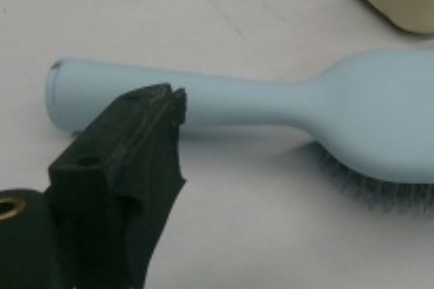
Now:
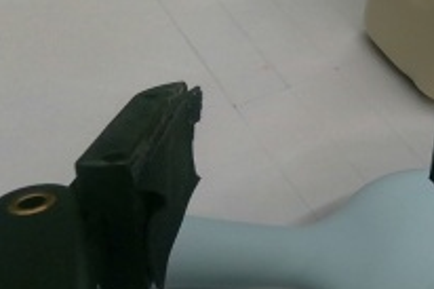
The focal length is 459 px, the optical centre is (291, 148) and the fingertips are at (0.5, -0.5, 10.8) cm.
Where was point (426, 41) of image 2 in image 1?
out of view
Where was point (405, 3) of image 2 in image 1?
out of view
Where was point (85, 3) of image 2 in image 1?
out of view
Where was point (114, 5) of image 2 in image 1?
out of view
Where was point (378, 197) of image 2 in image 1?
[353, 67]
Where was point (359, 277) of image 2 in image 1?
[335, 109]
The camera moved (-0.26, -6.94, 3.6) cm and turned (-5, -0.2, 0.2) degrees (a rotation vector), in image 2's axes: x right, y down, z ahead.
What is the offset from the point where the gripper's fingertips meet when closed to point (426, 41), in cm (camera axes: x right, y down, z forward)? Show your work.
Match in image 1: out of view, so can't triangulate
Estimated depth ≈ 21.2 cm
Right of the camera = (x - centre x) * depth / focal length = (426 - 291) * 21.2 / 459 = 6.2 cm
Down from the camera = (y - centre y) * depth / focal length = (41 - 148) * 21.2 / 459 = -4.9 cm
From the fingertips = (right, down, depth) - fingertips = (6.2, -4.9, 21.2) - (0.5, -0.5, 10.8) = (5.7, -4.4, 10.4) cm
Between the fingers? no
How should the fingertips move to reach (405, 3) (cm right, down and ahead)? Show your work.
Match in image 1: out of view, so can't triangulate
Estimated depth ≈ 21.3 cm
Right of the camera = (x - centre x) * depth / focal length = (405 - 291) * 21.3 / 459 = 5.3 cm
Down from the camera = (y - centre y) * depth / focal length = (3 - 148) * 21.3 / 459 = -6.7 cm
From the fingertips = (right, down, depth) - fingertips = (5.3, -6.7, 21.3) - (0.5, -0.5, 10.8) = (4.8, -6.2, 10.5) cm
Between the fingers? no
